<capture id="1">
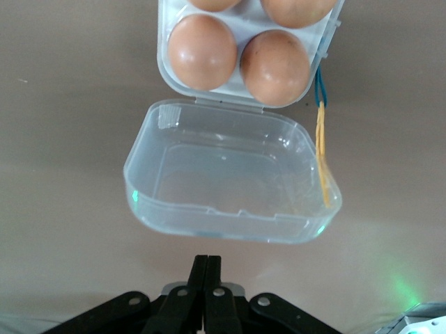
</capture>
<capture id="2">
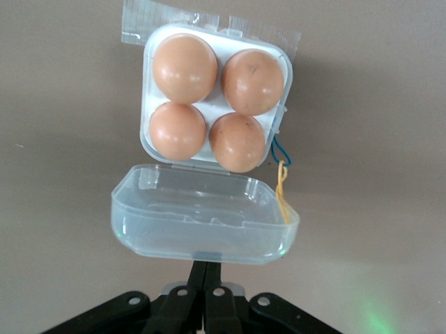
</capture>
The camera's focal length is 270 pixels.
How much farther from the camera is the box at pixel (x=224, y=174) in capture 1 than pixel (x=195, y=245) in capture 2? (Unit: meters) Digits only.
0.080
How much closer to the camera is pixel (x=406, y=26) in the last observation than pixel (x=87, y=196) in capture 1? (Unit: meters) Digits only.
0.086
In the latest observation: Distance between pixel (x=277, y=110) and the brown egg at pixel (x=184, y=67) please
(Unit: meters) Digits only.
0.085
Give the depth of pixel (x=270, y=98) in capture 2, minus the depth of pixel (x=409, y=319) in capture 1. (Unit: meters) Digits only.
-0.404
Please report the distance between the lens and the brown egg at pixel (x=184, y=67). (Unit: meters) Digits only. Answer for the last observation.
0.158
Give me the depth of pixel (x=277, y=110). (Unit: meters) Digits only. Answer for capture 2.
0.213
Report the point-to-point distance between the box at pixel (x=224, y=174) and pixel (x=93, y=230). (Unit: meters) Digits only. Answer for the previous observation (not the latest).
0.201
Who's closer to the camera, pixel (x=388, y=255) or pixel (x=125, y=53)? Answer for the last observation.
pixel (x=125, y=53)
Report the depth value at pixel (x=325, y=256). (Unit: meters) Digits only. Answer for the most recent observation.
0.366
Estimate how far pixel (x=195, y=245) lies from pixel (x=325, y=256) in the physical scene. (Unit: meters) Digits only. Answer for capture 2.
0.266
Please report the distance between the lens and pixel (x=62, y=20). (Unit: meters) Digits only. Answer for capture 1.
0.178
